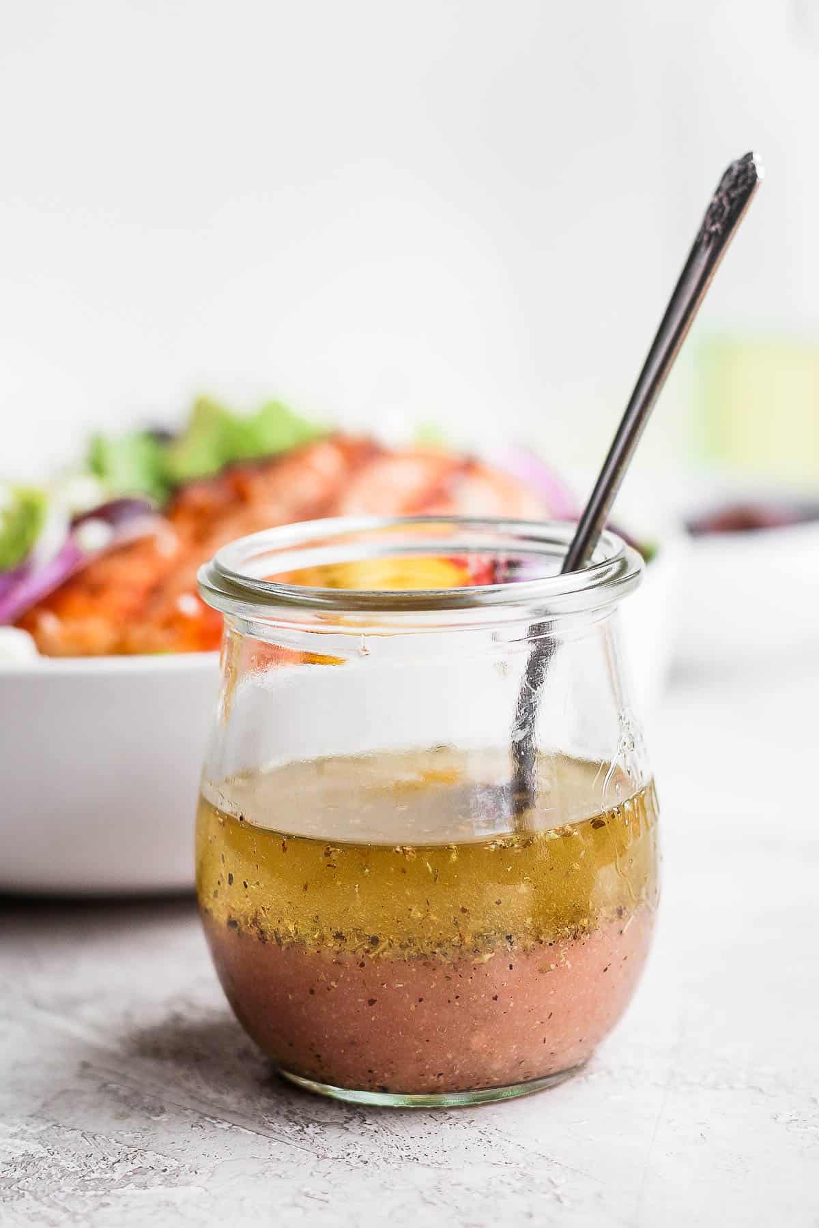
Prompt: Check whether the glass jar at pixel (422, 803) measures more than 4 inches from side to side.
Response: nope

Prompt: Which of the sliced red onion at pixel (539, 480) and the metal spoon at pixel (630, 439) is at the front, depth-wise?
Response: Out of the sliced red onion at pixel (539, 480) and the metal spoon at pixel (630, 439), closest to the camera is the metal spoon.

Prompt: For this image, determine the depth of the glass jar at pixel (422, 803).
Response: Looking through the camera, the glass jar at pixel (422, 803) is about 13.0 inches away.

